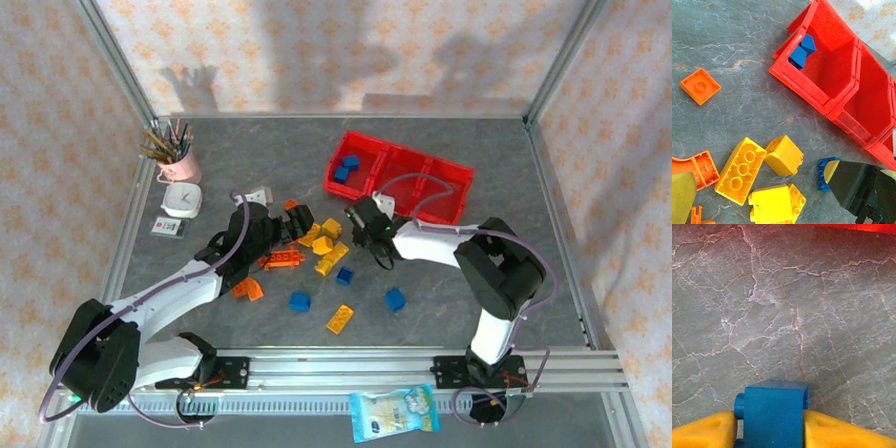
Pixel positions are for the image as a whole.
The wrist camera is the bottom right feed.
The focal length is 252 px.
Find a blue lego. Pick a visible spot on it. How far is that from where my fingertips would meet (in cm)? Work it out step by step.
Where the fingertips would meet: at (769, 422), depth ~ 9.3 cm
Blue lego: at (773, 423), depth ~ 8.1 cm
Forward = object depth - fingertip depth = 8.1 - 9.3 = -1.2 cm
Right of the fingertips ~ 0.1 cm
Down from the fingertips ~ -0.5 cm
Total distance = sqrt(forward**2 + right**2 + down**2) = sqrt((-1.2)**2 + 0.1**2 + (-0.5)**2) = 1.3 cm
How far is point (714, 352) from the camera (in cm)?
12.0
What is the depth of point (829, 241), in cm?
11.4
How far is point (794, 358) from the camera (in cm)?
11.1
